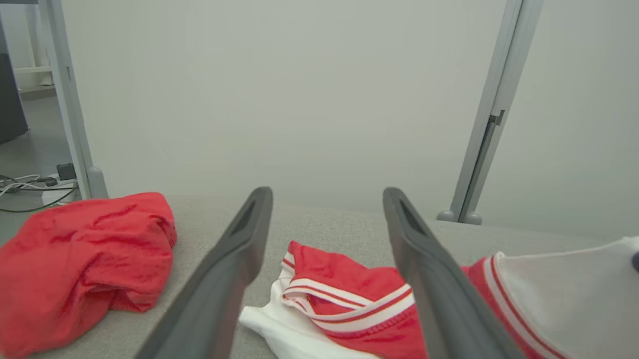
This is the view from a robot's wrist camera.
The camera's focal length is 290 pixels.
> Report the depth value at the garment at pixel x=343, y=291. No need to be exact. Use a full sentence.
The garment at pixel x=343, y=291 sits 10 inches from the camera.
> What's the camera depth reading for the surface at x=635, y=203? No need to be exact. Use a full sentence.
Measured from the camera, the surface at x=635, y=203 is 25 inches away.
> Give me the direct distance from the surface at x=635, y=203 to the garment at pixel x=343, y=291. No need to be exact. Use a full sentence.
The distance from the surface at x=635, y=203 to the garment at pixel x=343, y=291 is 33 inches.
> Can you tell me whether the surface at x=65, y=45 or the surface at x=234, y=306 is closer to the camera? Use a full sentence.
Of the surface at x=234, y=306 and the surface at x=65, y=45, the one nearer the lens is the surface at x=234, y=306.
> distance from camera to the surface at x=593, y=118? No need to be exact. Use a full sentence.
The surface at x=593, y=118 sits 23 inches from the camera.
